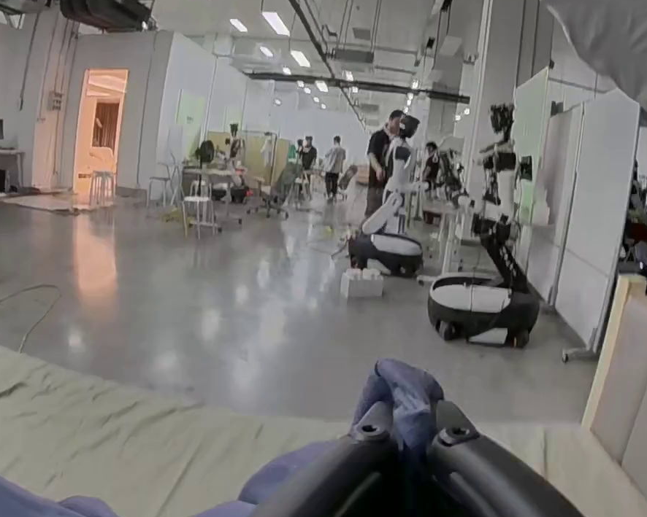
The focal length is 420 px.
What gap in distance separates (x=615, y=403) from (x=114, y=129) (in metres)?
8.03

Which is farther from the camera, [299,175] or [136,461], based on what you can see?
[299,175]

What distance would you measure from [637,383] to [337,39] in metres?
8.00

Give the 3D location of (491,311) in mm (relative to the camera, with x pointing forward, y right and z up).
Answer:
(2311, 984, -325)

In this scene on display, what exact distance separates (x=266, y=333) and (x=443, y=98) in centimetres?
549.6

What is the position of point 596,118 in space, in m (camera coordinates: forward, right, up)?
(2.396, 1.920, 1.009)

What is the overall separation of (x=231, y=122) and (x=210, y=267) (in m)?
4.23

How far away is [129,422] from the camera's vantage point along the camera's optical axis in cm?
79.6

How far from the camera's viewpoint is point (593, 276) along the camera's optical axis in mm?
2294

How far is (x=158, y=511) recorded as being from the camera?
1.897 feet

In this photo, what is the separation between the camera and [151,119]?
21.382 ft

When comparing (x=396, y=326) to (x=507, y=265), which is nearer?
(x=507, y=265)

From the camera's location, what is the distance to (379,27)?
7.05 meters

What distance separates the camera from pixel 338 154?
21.529 feet

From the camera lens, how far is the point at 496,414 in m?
1.69

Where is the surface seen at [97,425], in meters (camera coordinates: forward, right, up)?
(0.761, -0.487, -0.346)

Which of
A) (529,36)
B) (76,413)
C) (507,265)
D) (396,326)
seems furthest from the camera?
(529,36)

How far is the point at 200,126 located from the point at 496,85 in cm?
520.6

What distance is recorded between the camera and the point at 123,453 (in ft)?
2.30

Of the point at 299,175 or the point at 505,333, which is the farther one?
the point at 299,175

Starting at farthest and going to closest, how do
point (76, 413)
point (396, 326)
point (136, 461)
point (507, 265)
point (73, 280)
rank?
point (73, 280) → point (396, 326) → point (507, 265) → point (76, 413) → point (136, 461)

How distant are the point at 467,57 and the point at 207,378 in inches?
258.06

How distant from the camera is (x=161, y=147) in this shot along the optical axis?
6.64m
